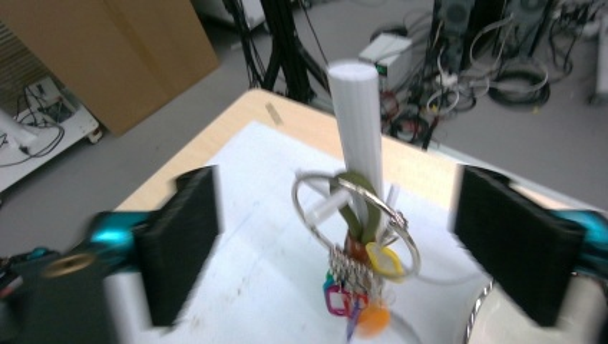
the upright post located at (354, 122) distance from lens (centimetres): 14.0
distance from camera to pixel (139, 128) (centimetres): 173.3
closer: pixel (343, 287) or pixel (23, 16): pixel (343, 287)
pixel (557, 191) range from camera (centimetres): 100.5
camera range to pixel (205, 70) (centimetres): 194.0
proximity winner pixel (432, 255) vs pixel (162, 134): pixel (432, 255)
